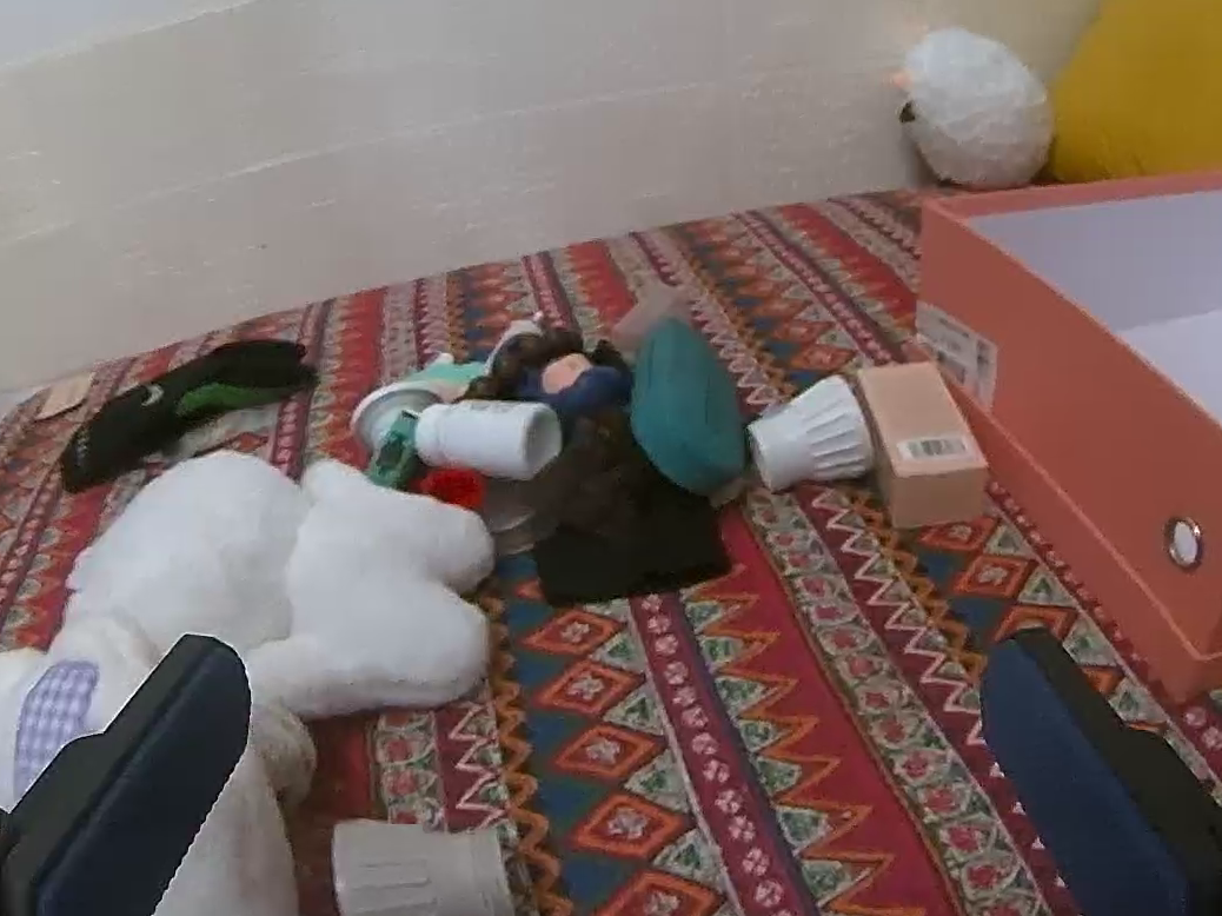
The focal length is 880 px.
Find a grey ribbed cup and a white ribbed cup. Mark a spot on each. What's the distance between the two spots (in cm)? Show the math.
Grey ribbed cup: pixel (422, 895), depth ≈ 26.2 cm
White ribbed cup: pixel (810, 432), depth ≈ 47.5 cm
Offset in the image plane ≈ 22.9 cm
Depth offset = 47.5 - 26.2 = 21.3 cm
Straight-line distance = √(offset in the image plane² + depth offset²) = √(22.9² + 21.3²) = 31.3 cm
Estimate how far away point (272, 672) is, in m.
0.354
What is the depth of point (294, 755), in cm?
33.1
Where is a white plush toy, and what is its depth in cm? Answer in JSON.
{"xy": [292, 583], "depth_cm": 38.9}
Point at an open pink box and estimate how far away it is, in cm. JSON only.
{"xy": [1093, 395], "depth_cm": 38.4}
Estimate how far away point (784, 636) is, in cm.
40.0
